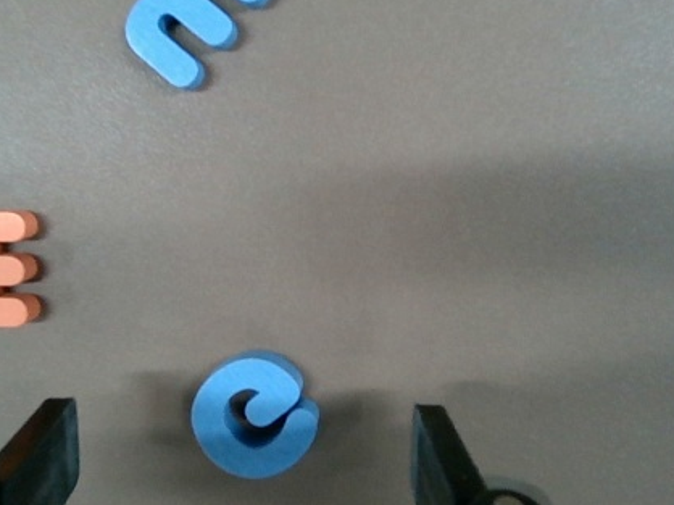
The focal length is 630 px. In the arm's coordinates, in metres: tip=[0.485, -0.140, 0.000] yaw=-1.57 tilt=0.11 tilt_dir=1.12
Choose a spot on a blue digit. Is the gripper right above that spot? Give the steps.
Blue digit: at (263, 444)
Spot straight below the gripper: (244, 438)
Offset right in the picture ≈ 0.005 m
Offset up in the picture ≈ -0.001 m
Picture right, in the arm's axes = (cos(yaw), sin(yaw)) = (cos(-1.57), sin(-1.57)) = (0.001, -1.000)
Picture up, in the arm's axes = (-sin(yaw), cos(yaw)) = (1.000, 0.001)
Move = offset right × picture right + offset up × picture up = 0.005 × (0.001, -1.000) + (-0.001) × (1.000, 0.001) = (-0.001, -0.005) m
Target = tip + move = (0.485, -0.140) + (-0.001, -0.005) = (0.484, -0.145) m
Distance to move = √((-0.001)² + (-0.005)²) = 0.005 m
Lined up (within 0.02 m)? 0.005 < 0.02, so yes
